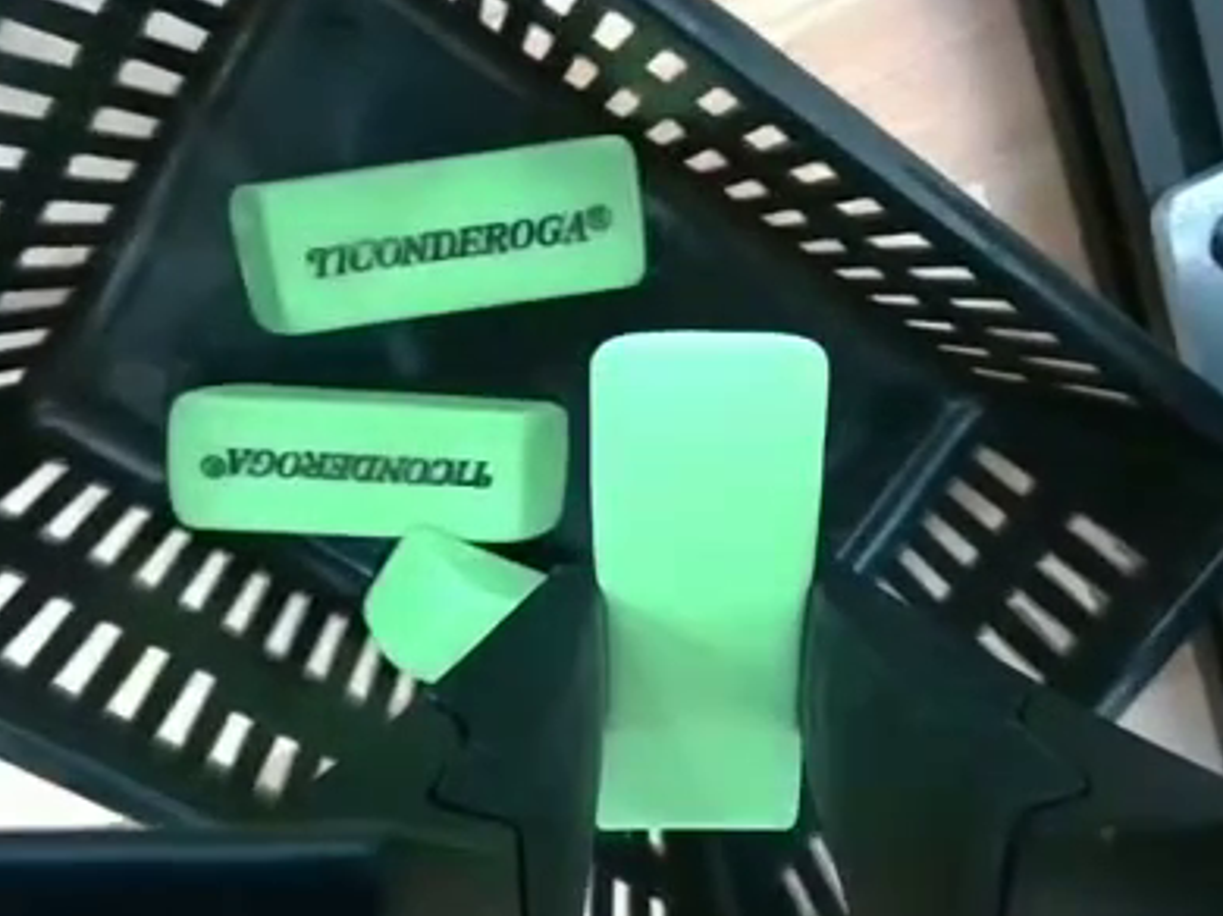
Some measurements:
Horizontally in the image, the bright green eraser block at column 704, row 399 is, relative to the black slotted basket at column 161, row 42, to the right.
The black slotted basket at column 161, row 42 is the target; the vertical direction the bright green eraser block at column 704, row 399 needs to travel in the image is up.
